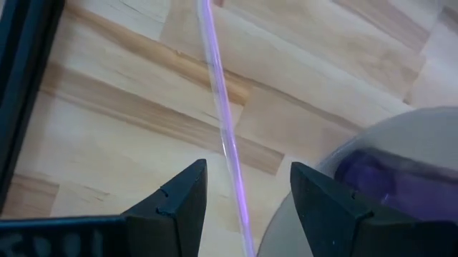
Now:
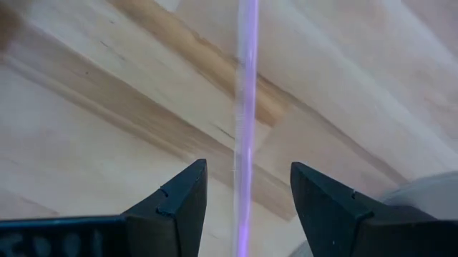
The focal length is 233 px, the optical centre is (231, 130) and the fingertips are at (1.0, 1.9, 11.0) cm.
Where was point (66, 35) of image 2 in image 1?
[92, 70]
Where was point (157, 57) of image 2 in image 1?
[153, 72]
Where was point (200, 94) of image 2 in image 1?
[187, 92]
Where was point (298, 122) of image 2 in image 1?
[262, 98]
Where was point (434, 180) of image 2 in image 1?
[386, 124]
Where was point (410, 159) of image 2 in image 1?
[360, 110]
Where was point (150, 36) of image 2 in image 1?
[145, 60]
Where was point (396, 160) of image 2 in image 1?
[348, 113]
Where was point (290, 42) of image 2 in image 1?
[242, 42]
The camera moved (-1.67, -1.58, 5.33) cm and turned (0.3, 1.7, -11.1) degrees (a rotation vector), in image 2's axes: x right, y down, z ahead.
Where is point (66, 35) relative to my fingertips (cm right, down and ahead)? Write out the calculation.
Same point in image 1: (92, 70)
Lens distortion: small
Without the rotation = (92, 70) rotated by (-0.3, -1.7, 11.1) degrees = (97, 44)
Disparity in x = 97 - 66 = 31 px
Pixels from centre = 97 - 231 = -134 px
Depth = (focal length * move right - pixels from centre * move ahead) / disparity = (233 * (-1.67) - (-134) * 5.33) / 31 = (-389.11 - (-714.22)) / 31 = 325.11 / 31 = 10.5 cm
Right of the camera = (x - centre x) * depth / focal length = (66 - 231) * 10.5 / 233 = -7.4 cm
Down from the camera = (y - centre y) * depth / focal length = (35 - 130) * 10.5 / 233 = -4.3 cm
From the fingertips = (right, down, depth) - fingertips = (-7.4, -4.3, 10.5) - (1.0, 1.9, 11.0) = (-8.4, -6.2, -0.5) cm
Would the fingertips close on that exact spot? no
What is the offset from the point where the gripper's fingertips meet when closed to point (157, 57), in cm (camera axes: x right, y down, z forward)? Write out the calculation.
Same point in image 1: (153, 72)
Lens distortion: small
Without the rotation = (153, 72) rotated by (-0.3, -1.7, 11.1) degrees = (158, 58)
Disparity in x = 158 - 157 = 1 px, too small to triangulate
Depth by eye ≈ 11.6 cm
Right of the camera = (x - centre x) * depth / focal length = (157 - 231) * 11.6 / 233 = -3.7 cm
Down from the camera = (y - centre y) * depth / focal length = (57 - 130) * 11.6 / 233 = -3.6 cm
From the fingertips = (right, down, depth) - fingertips = (-3.7, -3.6, 11.6) - (1.0, 1.9, 11.0) = (-4.7, -5.5, 0.6) cm
Would the fingertips close on that exact spot? no
